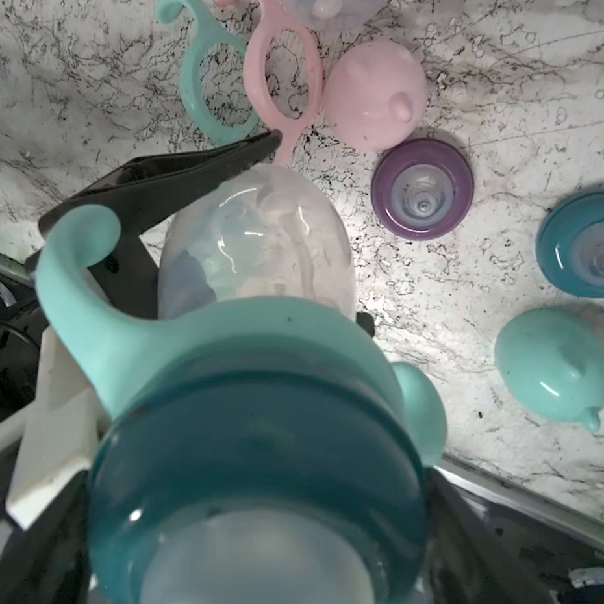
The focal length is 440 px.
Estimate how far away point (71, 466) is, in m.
0.103
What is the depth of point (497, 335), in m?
0.330
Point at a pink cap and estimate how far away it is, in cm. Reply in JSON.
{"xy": [375, 87], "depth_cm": 25.8}
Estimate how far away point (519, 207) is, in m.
0.302
